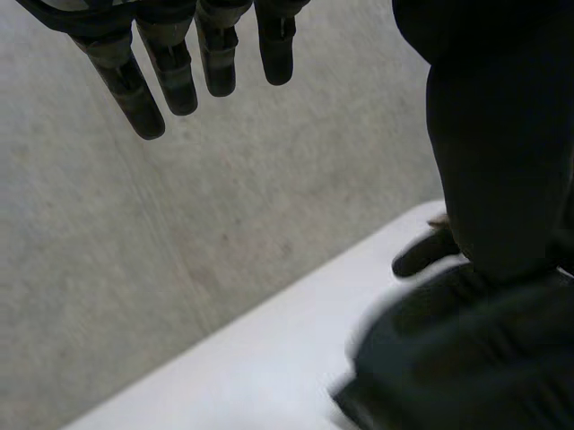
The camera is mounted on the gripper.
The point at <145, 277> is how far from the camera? 596 mm.
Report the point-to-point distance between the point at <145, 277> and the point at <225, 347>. 180 mm.
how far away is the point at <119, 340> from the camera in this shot 569 mm.
